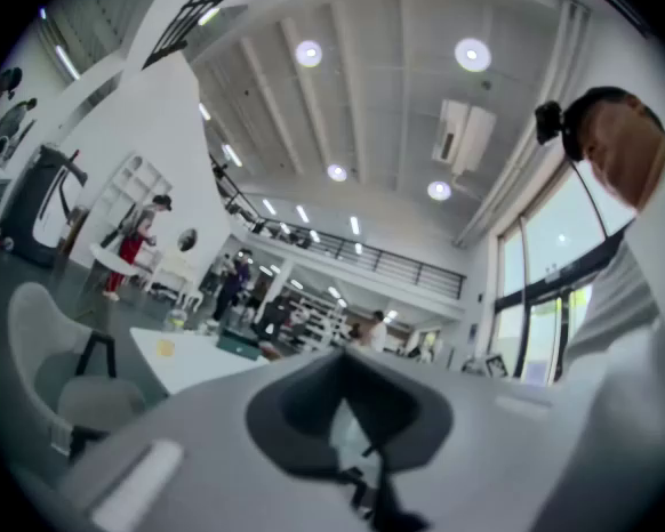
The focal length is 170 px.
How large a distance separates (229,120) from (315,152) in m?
3.771

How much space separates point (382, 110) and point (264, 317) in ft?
17.888

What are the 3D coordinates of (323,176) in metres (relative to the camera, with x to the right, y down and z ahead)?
(-0.363, -3.602, 6.432)

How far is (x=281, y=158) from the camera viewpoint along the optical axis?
20.455 feet

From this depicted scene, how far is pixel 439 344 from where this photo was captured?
3887mm

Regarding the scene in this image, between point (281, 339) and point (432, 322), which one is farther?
point (432, 322)

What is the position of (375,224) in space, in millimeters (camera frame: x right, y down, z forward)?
(1365, -1338, 5306)

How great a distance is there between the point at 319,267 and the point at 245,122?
588.9cm

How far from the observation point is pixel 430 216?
484.4cm

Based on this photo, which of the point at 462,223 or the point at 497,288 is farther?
the point at 462,223

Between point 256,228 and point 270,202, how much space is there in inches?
113.38

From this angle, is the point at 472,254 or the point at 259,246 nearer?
the point at 472,254

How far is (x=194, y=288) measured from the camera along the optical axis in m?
3.186

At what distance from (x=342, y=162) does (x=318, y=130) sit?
141.5 centimetres

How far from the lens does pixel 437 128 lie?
9.998ft

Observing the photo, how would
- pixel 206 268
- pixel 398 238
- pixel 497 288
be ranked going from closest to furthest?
1. pixel 497 288
2. pixel 206 268
3. pixel 398 238

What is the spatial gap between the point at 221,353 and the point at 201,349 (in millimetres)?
105

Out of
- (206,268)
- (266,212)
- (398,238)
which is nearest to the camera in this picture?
(206,268)

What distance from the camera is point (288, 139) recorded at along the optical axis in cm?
524.8

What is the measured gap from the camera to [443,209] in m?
4.846

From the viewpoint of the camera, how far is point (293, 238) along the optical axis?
20.748 ft

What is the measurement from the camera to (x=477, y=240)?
3793 millimetres

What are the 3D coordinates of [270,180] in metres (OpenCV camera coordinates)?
(-2.858, -3.873, 7.158)
